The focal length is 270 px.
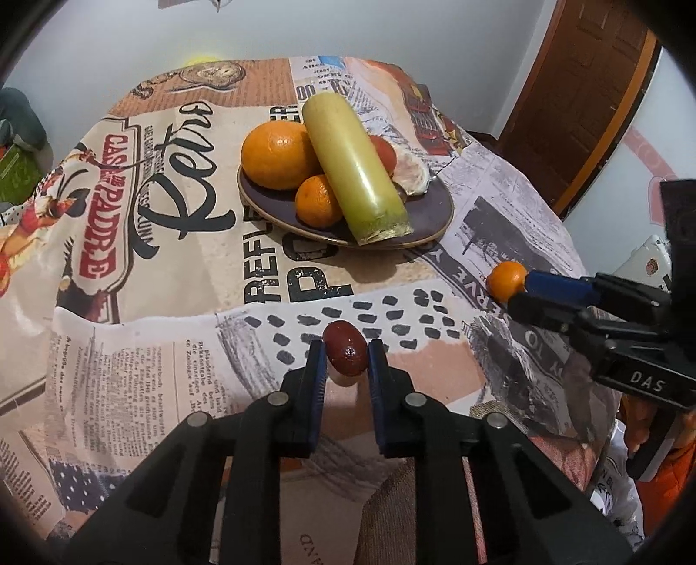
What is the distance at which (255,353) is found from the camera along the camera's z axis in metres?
0.139

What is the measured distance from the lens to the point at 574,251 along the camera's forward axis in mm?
269

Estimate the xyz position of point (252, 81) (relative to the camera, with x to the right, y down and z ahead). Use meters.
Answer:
(-0.169, -0.349, 0.352)

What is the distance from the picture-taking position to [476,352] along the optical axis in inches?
6.36

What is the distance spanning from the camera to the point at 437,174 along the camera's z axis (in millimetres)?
278

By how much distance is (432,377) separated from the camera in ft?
0.476

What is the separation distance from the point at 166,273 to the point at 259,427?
145 mm

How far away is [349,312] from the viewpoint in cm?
16.7

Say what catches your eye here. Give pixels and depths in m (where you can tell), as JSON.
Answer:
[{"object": "orange", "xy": [507, 280], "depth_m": 0.180}, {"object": "dark plate", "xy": [429, 217], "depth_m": 0.217}, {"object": "small dark red fruit", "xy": [347, 354], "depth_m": 0.112}, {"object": "newspaper-print cloth", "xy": [152, 260], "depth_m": 0.158}, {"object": "yellow-green stalk", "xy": [355, 167], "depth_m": 0.146}, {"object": "wooden door", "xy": [579, 95]}]

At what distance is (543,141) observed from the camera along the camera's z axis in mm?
1388

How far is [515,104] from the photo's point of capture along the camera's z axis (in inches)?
56.41

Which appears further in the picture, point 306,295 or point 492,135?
point 492,135

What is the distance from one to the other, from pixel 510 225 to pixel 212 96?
17.75 inches

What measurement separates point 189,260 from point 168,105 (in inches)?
12.37

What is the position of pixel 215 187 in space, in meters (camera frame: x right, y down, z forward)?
(-0.120, -0.084, 0.210)

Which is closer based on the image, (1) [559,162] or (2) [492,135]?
(1) [559,162]

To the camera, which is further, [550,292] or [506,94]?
[506,94]

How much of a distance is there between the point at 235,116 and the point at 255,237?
242mm
